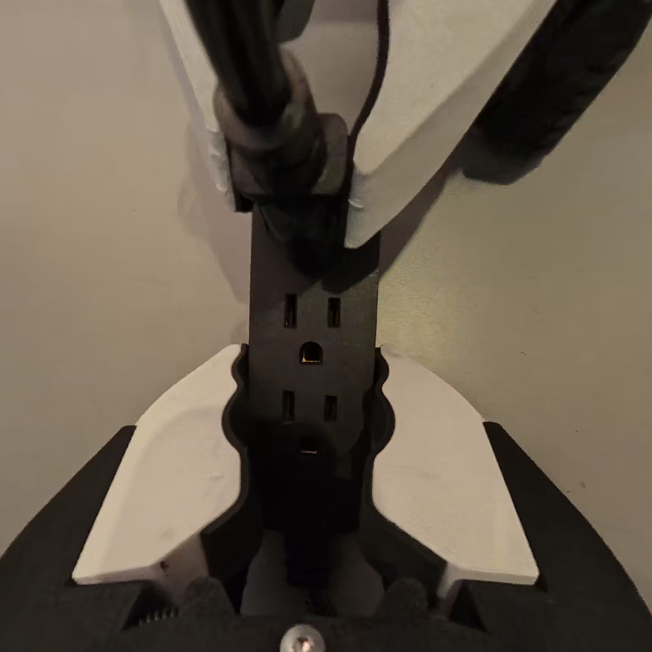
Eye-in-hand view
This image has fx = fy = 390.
Question: Need depth of the spot at pixel x=360, y=393 from the camera. Report lengths in centimeters.
Answer: 11.8 cm

Question: Kindly provide the distance between the black plug at x=293, y=182 and the black power strip at x=313, y=323. Report lengths in centimeters.
Answer: 5.2 cm

Question: What's the distance from my viewpoint to the spot at pixel x=42, y=539 (centimeters)?
Answer: 6.1 cm

Question: How far from the spot at pixel x=598, y=217 is the pale table at x=25, y=262 (centimeters)?
Answer: 22.0 cm

Question: How much extra depth does the black power strip at x=313, y=323 have over the black plug at x=293, y=182 (centimeters)?
Answer: 4.6 cm

Question: In terms of distance from the camera, does the pale table at x=25, y=262 exceed the spot at pixel x=496, y=650?
Answer: yes

Question: depth of the spot at pixel x=598, y=217
Report lengths in centimeters.
Answer: 15.6 cm

